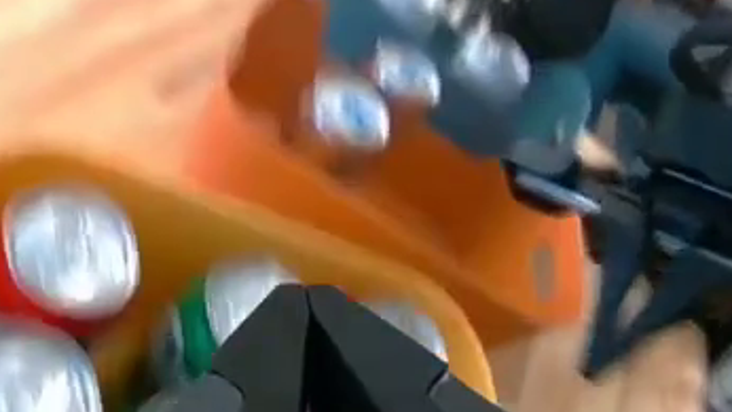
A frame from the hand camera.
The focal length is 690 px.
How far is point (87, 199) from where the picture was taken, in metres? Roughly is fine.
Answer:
0.28
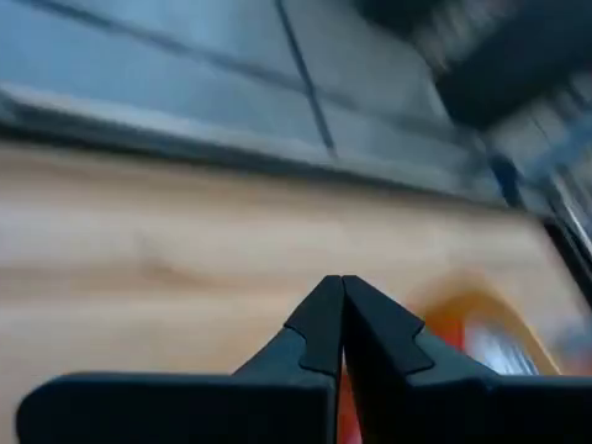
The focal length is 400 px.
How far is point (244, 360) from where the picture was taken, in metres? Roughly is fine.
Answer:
0.25
